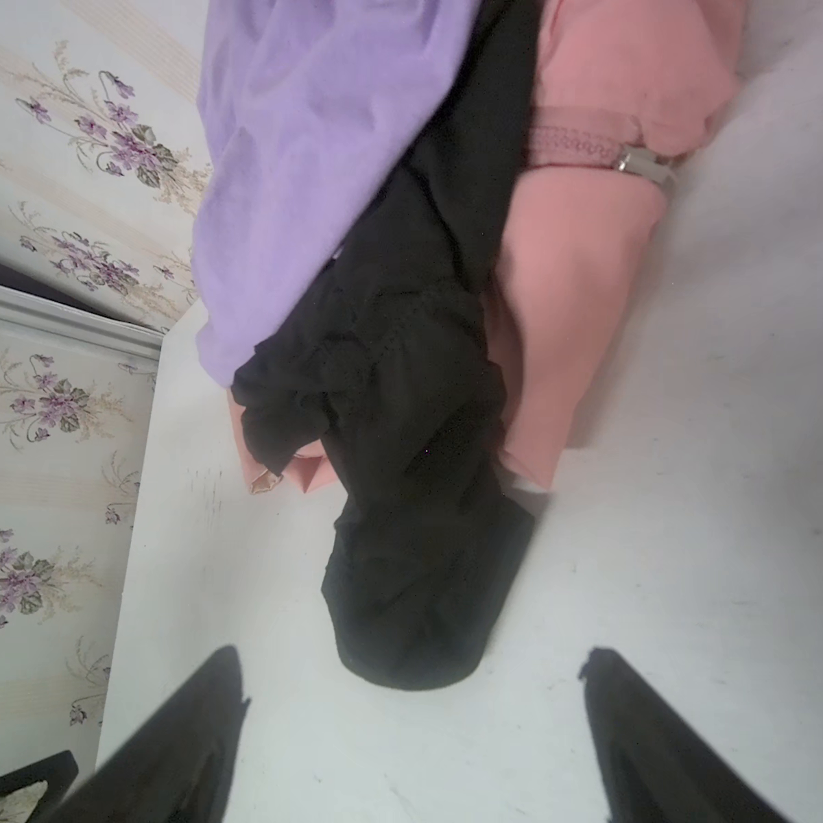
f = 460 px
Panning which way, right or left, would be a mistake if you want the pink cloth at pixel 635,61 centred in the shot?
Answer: left
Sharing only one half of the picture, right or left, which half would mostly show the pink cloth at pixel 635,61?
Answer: right
